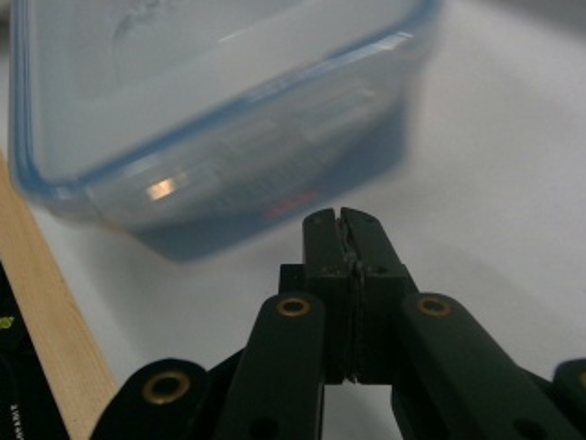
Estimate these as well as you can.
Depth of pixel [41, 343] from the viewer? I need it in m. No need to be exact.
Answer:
0.16 m
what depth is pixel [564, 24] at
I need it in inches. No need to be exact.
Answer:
7 in
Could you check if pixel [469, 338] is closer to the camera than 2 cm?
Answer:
Nope
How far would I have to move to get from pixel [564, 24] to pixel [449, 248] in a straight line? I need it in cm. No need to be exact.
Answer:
12 cm
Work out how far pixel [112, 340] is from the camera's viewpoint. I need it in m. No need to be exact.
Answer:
0.15 m
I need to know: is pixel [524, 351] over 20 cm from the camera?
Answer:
Nope
